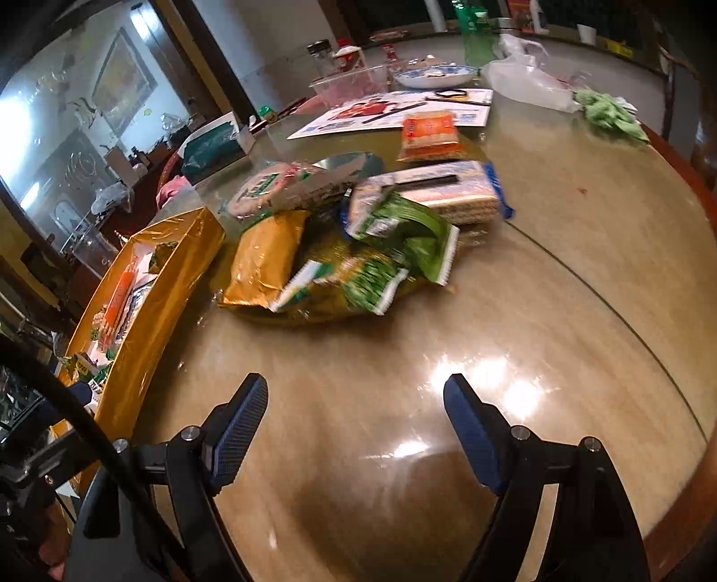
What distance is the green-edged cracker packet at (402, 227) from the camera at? Looks like 14.5 centimetres.
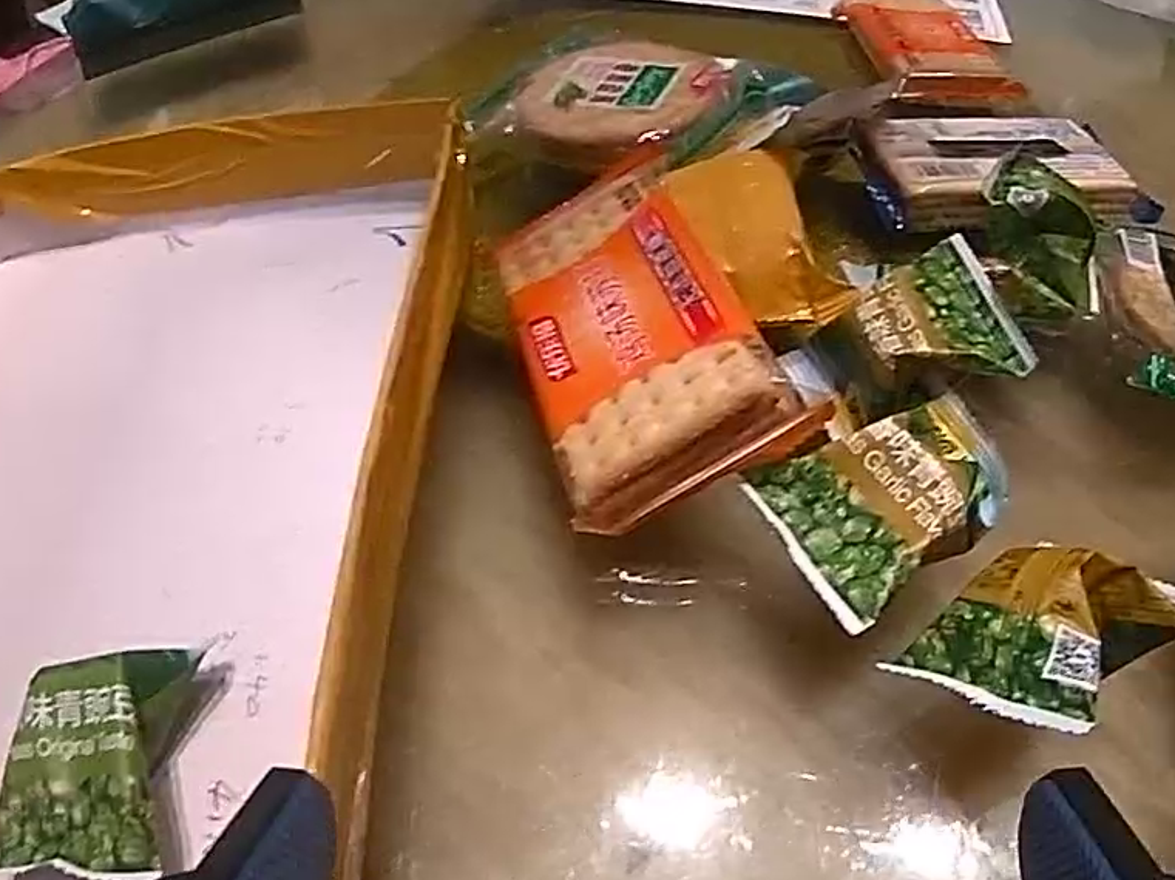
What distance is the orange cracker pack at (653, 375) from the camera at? Looks like 23.1 centimetres.
